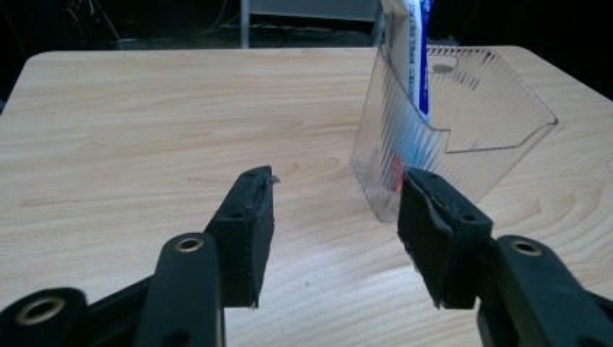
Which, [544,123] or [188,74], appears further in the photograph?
[188,74]

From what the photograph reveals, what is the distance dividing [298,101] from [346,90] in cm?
7.3

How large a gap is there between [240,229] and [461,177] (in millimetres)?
212

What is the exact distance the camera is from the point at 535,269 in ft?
0.20

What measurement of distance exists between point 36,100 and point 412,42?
13.87 inches

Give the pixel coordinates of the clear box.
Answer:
[464, 122]

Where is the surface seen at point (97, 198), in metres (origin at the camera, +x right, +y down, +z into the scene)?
(-0.163, 0.019, 0.243)

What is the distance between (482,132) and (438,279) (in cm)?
24.0

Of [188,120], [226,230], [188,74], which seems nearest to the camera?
[226,230]

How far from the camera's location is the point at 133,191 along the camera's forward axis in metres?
0.25

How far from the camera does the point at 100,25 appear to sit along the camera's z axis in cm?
143.4

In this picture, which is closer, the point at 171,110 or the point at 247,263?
the point at 247,263

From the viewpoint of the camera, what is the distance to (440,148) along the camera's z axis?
0.660ft

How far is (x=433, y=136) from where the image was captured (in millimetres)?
191

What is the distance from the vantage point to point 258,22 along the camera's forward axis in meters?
1.90

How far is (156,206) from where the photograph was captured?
0.25 meters

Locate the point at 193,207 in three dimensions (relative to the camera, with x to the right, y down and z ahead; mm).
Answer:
(-91, 27, 250)

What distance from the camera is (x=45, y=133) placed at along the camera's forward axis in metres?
0.28
